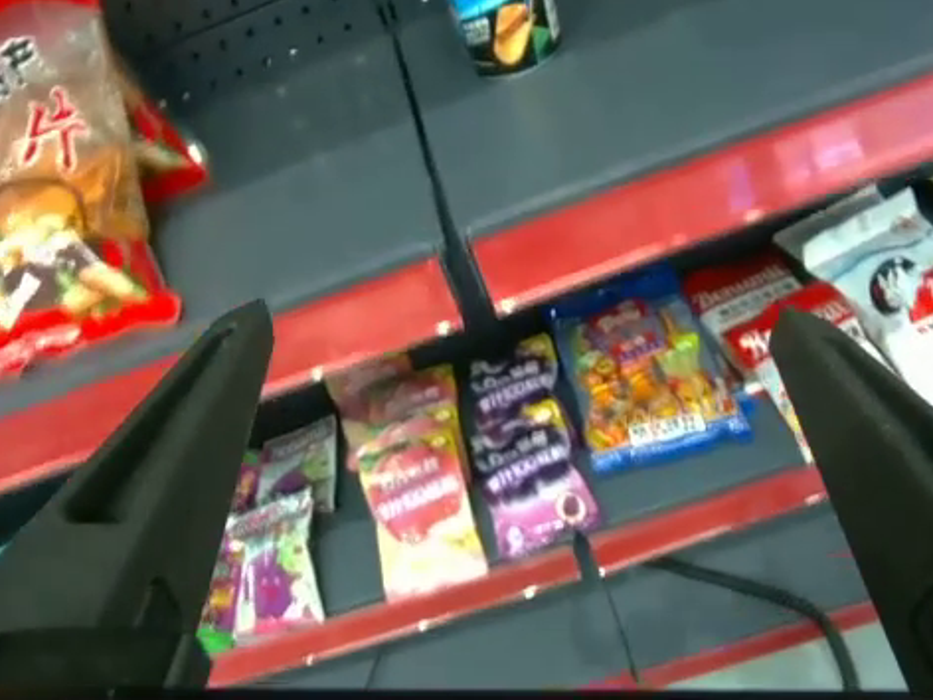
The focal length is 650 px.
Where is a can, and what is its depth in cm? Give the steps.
Location: (493, 24)
Endpoints: (461, 32), (558, 32)
Apparent size = 558 - 461 = 97 px
True size ≈ 6.3 cm
Distance = focal length × true size / apparent size = 650 × 6.3 / 97 = 42.2 cm
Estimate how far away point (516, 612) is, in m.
1.00
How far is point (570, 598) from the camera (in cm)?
99.1
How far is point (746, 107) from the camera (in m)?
0.34
